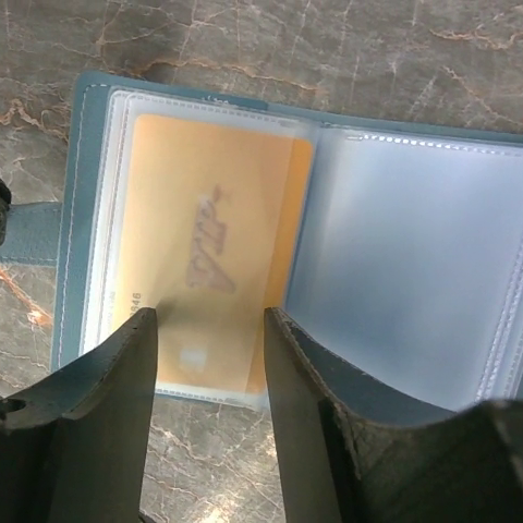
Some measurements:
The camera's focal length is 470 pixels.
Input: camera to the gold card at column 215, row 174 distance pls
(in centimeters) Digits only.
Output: 14.1
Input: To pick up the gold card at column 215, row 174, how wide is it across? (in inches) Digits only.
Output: 2.1
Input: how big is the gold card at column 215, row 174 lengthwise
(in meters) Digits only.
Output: 0.083
